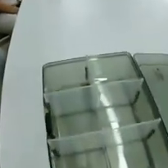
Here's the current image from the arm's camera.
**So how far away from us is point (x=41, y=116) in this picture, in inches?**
8.8

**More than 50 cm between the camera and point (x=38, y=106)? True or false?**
false

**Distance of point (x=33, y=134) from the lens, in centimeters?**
21.0

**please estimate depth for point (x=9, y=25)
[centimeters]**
101.0

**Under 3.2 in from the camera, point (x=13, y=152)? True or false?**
false

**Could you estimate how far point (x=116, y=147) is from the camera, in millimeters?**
190

